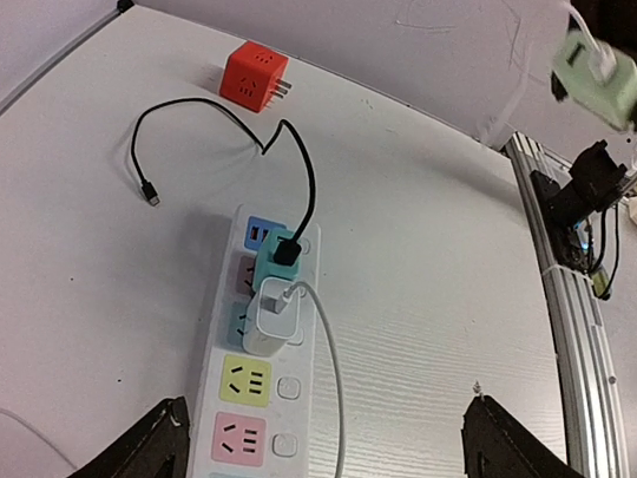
If only the white plug at column 276, row 314 can move, must it move right to line up with the gripper? Write 1 for yes and 0 for no.
1
Based on the image, should the gripper go right or left to line up with the teal adapter at column 277, row 255?
Left
